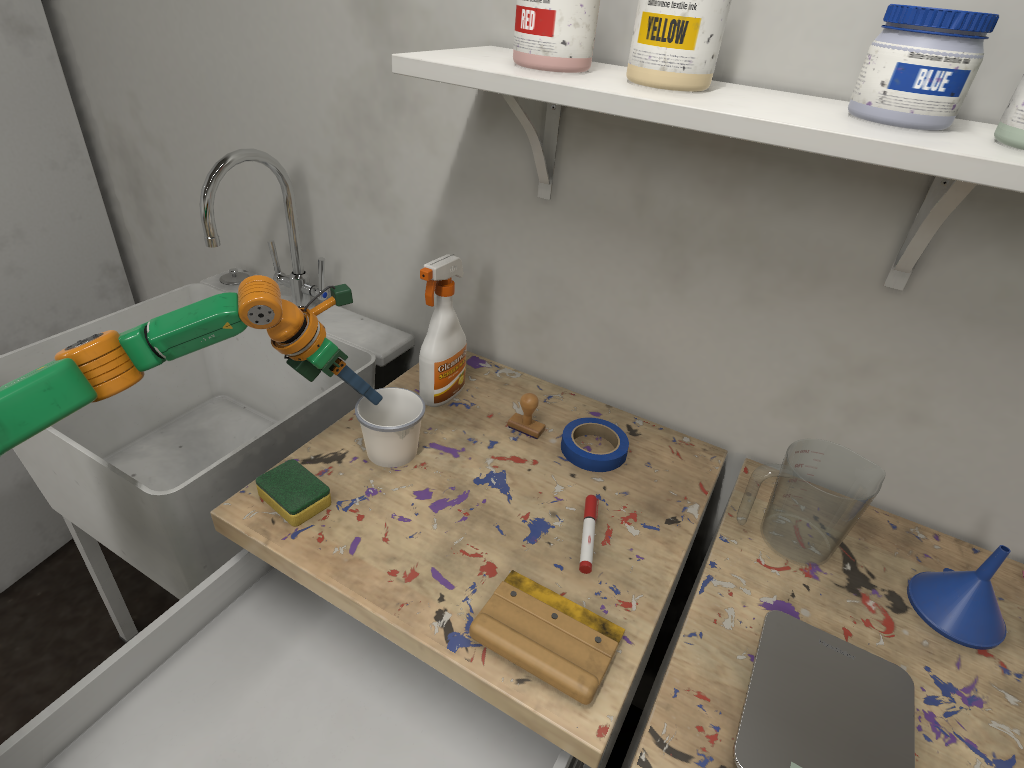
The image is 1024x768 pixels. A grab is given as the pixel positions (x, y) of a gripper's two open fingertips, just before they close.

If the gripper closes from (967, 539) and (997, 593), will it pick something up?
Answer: Yes

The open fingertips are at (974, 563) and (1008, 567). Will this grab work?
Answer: Yes

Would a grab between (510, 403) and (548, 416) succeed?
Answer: Yes

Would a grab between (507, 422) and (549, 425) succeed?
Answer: No

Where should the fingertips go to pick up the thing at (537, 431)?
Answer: [[511, 404], [543, 419]]

